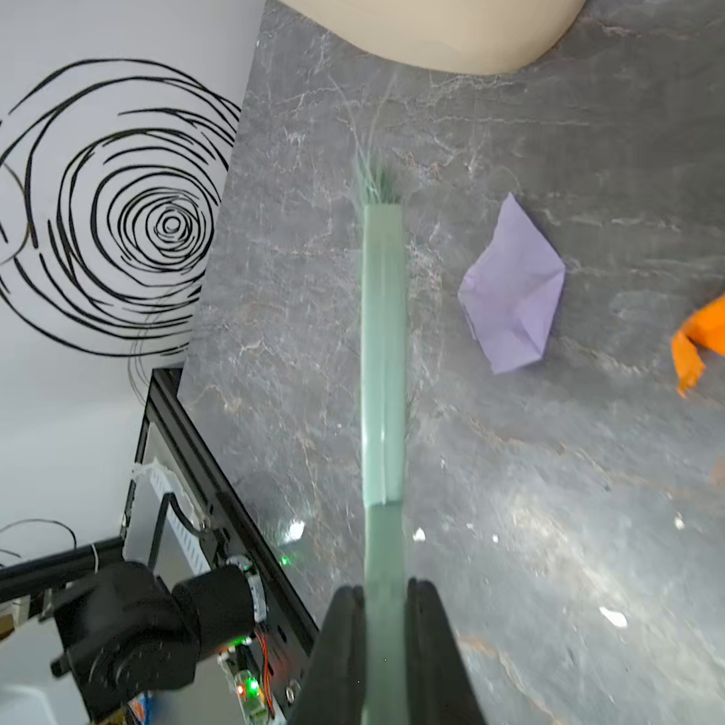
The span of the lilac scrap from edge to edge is 6 centimeters.
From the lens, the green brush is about 9 centimeters away.
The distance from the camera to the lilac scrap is 24 centimeters.
